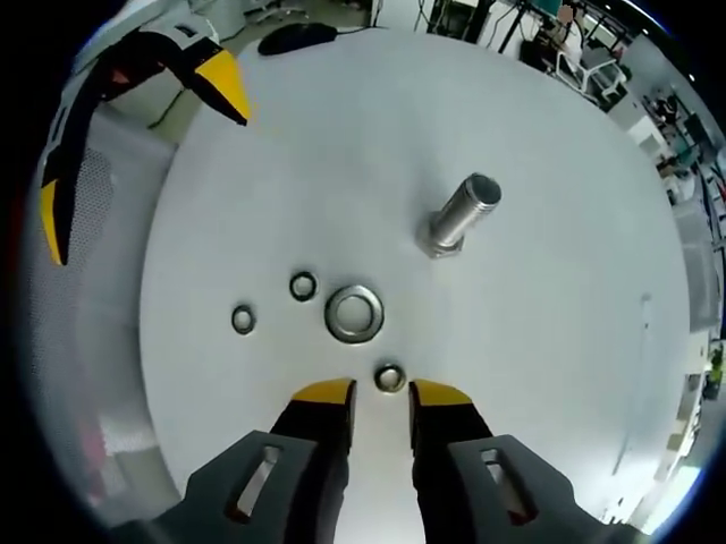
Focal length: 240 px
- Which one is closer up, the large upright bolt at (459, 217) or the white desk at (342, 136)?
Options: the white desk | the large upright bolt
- the large upright bolt
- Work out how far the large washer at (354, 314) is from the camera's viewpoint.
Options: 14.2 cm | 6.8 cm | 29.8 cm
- 14.2 cm
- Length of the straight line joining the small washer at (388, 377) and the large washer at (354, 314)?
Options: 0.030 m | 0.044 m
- 0.044 m
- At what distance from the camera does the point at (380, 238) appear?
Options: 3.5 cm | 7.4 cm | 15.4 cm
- 15.4 cm
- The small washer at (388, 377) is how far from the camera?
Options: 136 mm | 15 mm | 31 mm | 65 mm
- 136 mm
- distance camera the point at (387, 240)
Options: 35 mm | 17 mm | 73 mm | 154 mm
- 154 mm
